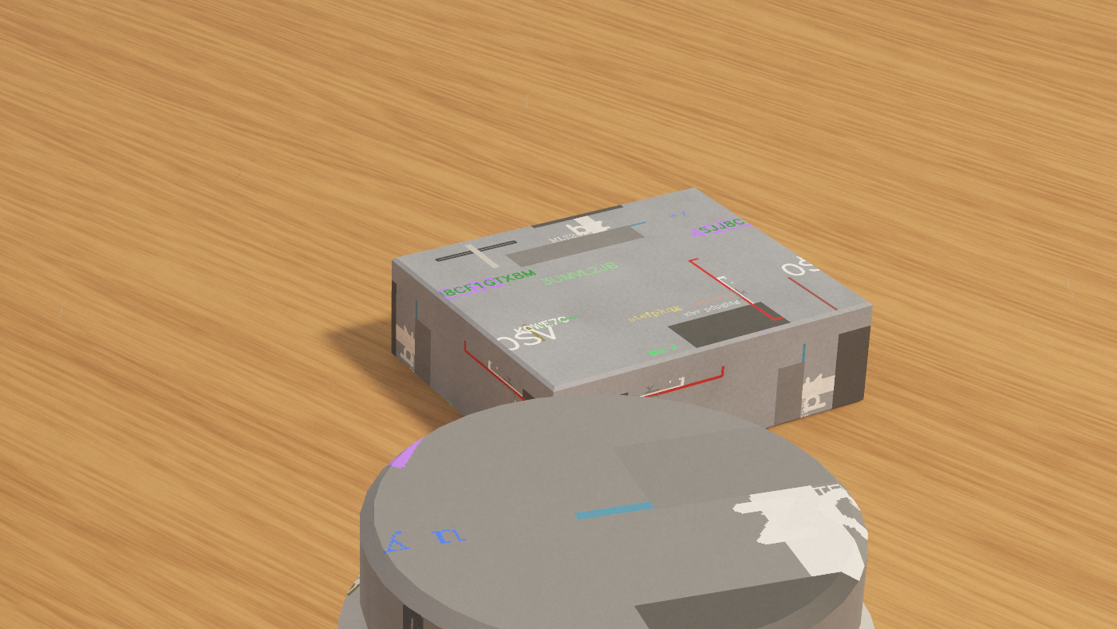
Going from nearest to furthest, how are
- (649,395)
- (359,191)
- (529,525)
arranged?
(529,525), (649,395), (359,191)

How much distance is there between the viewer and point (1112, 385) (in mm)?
650

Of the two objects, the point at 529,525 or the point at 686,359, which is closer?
the point at 529,525

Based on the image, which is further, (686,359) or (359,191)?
(359,191)

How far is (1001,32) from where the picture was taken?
0.86 metres

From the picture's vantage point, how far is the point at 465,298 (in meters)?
0.62

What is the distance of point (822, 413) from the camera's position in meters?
0.63

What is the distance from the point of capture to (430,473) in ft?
1.24

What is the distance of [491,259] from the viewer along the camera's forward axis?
2.098 ft

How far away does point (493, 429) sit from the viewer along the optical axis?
0.39m

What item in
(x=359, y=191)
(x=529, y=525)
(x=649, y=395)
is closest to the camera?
(x=529, y=525)

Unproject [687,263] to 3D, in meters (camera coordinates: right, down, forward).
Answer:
(0.031, -0.012, 0.641)

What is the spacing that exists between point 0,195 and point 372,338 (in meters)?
0.13

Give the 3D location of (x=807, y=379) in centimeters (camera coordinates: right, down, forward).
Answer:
(5.8, 1.5, 62.4)

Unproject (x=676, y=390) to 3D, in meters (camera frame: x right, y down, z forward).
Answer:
(0.027, 0.017, 0.603)

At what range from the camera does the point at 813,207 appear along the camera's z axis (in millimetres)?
736

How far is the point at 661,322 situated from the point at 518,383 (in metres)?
0.04

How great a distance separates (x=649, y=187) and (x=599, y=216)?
0.274ft

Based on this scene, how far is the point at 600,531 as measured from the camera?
1.202ft

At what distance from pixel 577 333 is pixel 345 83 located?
8.74 inches

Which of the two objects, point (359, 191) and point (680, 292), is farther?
point (359, 191)

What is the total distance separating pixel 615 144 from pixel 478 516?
409mm

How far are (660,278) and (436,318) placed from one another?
5.4 cm
